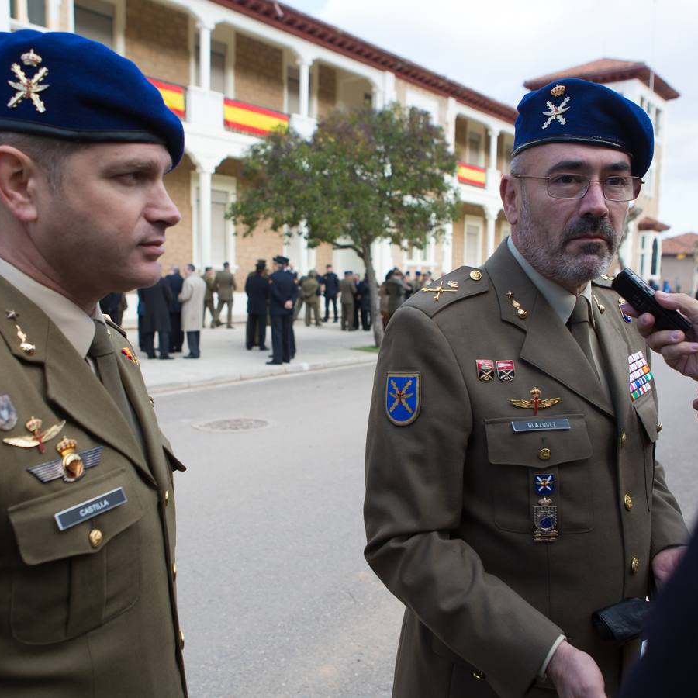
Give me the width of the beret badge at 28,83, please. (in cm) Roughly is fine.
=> About 4 cm.
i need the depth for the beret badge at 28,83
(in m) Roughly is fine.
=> About 0.85 m.
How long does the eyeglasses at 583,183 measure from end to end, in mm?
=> About 142 mm.
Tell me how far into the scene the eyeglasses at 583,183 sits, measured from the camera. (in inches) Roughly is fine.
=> About 38 in.
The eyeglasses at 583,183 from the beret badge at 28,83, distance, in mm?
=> About 598 mm.
